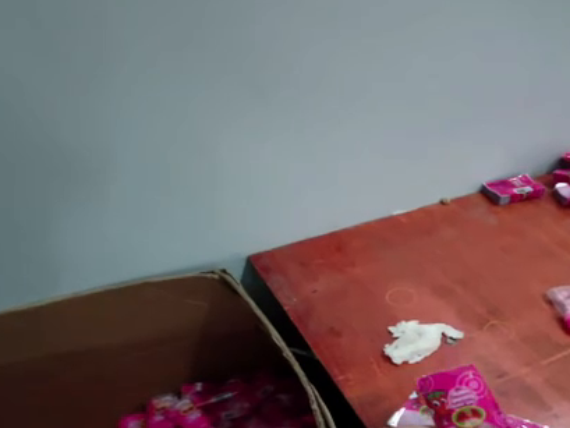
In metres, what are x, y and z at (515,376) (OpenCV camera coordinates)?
(0.196, 0.183, 0.316)

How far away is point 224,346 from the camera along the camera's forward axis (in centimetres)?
62.9

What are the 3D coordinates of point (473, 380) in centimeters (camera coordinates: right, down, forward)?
(11.4, 13.5, 23.3)

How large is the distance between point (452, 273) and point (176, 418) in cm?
48.5

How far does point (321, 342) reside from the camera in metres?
0.400

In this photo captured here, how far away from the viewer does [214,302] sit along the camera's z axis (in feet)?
1.833

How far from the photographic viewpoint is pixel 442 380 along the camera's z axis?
0.240 metres

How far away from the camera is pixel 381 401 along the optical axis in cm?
32.5

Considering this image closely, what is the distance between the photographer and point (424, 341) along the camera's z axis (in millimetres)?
365

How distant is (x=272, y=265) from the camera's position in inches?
20.85

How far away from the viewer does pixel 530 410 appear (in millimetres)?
283

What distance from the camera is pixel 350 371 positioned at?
0.362 metres

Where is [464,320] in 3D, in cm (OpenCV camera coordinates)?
(17.3, 13.4, 38.8)
